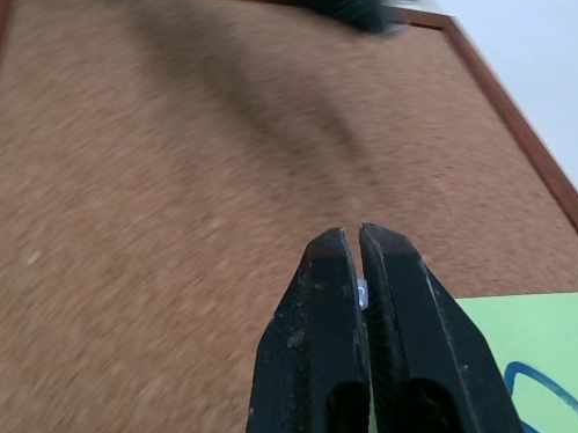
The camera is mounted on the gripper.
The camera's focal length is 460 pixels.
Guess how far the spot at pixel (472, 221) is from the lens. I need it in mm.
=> 205 millimetres
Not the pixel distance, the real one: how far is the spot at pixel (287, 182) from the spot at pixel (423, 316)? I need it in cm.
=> 12.3 centimetres
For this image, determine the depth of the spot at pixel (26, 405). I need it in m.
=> 0.120 metres
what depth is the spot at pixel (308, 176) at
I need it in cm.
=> 19.1 centimetres
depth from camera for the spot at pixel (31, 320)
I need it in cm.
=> 13.1 centimetres
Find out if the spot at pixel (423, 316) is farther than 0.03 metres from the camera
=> yes
